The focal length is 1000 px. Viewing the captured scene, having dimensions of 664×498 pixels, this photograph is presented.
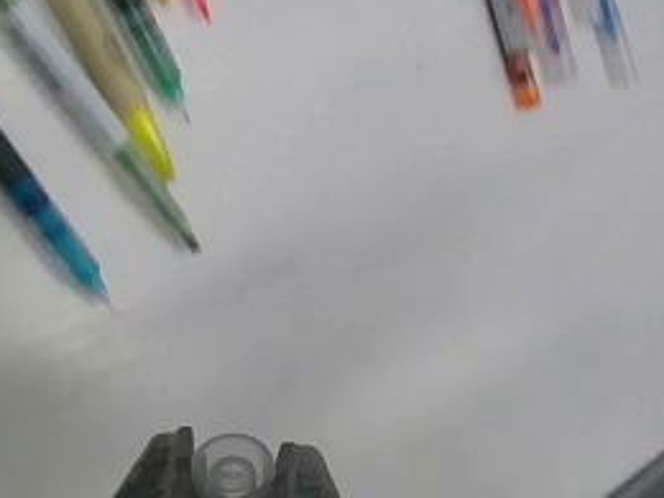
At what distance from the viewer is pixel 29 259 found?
0.903ft

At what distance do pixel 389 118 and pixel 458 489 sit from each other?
6.48 inches

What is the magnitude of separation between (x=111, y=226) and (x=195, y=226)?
3.2 cm

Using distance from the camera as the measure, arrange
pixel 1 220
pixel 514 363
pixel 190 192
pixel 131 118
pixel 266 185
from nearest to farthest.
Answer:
1. pixel 1 220
2. pixel 131 118
3. pixel 190 192
4. pixel 266 185
5. pixel 514 363

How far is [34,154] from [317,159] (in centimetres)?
11.3

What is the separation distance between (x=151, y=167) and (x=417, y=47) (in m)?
0.140

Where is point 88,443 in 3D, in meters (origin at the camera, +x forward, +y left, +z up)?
(0.292, 0.073, -0.058)

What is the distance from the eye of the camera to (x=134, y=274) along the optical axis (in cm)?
30.2

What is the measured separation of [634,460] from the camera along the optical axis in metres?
0.559

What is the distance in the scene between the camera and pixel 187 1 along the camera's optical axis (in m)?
0.312

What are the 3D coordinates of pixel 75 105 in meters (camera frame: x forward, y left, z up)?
(0.282, 0.072, 0.040)

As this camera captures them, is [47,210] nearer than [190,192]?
Yes

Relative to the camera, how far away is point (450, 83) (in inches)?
16.26

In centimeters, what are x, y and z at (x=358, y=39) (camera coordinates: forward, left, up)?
(37.1, -0.9, 7.5)

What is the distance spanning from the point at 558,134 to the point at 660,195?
114 millimetres

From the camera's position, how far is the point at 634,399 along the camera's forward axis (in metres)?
0.554

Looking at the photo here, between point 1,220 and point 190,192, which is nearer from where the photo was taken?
point 1,220

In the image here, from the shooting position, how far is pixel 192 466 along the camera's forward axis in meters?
0.126

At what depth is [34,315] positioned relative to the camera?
0.277m

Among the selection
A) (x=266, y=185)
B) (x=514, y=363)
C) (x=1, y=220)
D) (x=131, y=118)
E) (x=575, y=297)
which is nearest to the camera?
(x=1, y=220)

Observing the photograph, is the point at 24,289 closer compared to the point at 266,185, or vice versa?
the point at 24,289

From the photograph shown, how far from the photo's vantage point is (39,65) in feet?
0.903

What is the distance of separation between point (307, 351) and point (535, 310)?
0.496 feet
